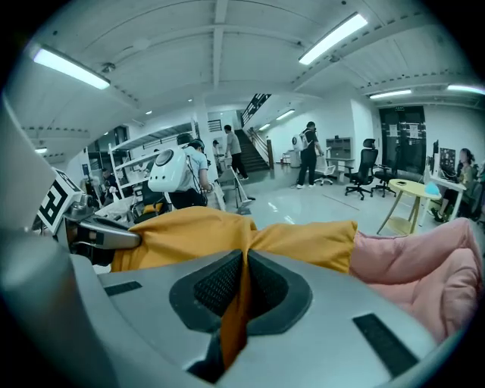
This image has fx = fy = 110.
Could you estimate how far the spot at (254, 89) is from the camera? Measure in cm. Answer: 229.8 cm
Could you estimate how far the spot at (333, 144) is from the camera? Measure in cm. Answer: 274.5 cm
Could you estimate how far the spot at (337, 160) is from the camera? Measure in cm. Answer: 259.1 cm
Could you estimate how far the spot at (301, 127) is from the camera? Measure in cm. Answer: 388.1 cm
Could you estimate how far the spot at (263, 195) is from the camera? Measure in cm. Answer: 283.6 cm
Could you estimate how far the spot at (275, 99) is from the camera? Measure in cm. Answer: 322.1 cm
